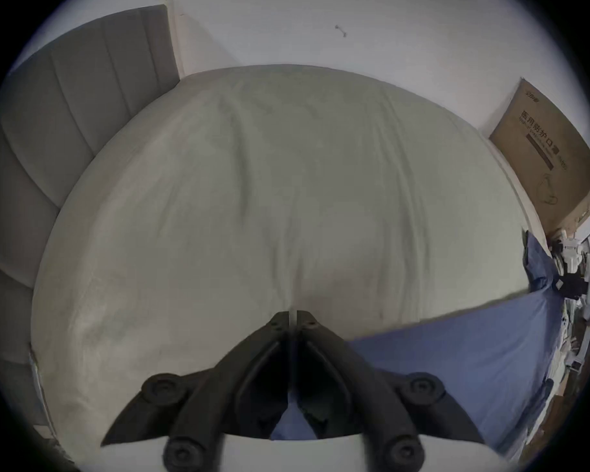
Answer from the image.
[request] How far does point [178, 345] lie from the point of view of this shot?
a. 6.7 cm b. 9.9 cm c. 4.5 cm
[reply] b
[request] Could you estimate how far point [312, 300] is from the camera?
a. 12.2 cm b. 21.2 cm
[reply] a
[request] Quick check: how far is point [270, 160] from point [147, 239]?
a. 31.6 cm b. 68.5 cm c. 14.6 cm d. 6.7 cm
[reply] c
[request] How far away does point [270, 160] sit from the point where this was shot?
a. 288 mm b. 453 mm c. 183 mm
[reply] c
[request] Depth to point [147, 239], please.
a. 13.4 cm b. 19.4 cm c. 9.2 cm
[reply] a
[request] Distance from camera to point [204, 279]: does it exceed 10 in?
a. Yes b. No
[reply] b
